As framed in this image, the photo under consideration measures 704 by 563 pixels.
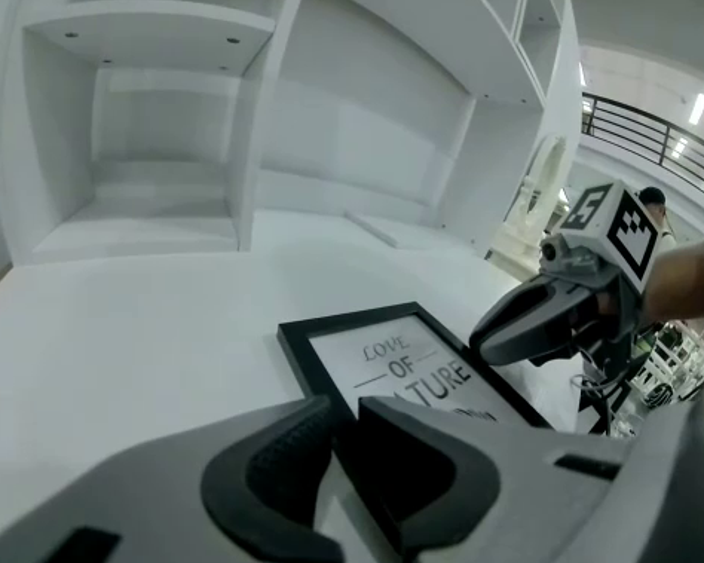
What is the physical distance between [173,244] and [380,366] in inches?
9.92

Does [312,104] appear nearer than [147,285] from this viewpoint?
No

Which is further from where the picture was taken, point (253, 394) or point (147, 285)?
point (147, 285)

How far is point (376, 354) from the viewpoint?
16.0 centimetres

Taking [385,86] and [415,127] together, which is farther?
[415,127]

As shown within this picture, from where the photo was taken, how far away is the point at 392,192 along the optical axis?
66.4 cm

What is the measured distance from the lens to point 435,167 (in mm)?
699

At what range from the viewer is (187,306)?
158 mm

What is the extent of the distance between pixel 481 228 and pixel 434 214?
0.591 feet

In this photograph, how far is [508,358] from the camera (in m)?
0.156

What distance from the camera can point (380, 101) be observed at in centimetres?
49.1

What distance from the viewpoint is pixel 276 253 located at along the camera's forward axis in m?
0.284

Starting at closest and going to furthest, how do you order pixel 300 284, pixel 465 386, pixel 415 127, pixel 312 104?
pixel 465 386 → pixel 300 284 → pixel 312 104 → pixel 415 127

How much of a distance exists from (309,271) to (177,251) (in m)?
0.158

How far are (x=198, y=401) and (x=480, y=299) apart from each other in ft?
1.306

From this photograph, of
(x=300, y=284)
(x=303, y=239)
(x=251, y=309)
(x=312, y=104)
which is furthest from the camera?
(x=312, y=104)

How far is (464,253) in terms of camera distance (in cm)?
63.0

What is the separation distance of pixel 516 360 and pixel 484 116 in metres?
0.844

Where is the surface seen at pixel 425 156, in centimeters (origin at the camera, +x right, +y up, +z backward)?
(23.7, 40.2, -65.6)

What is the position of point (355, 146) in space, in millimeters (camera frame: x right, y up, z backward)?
(11, 346, -527)

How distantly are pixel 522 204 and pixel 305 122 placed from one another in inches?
54.83

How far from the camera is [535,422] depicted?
0.135 m

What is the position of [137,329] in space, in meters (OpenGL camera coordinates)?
(-0.155, -0.033, -0.121)
